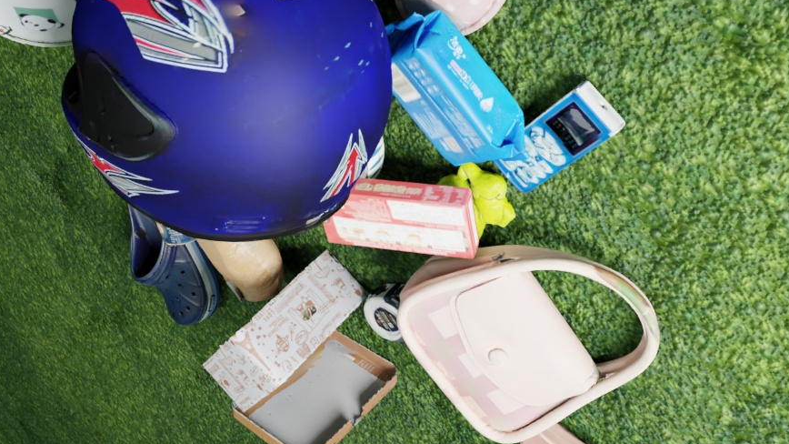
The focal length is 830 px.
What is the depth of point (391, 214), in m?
0.792
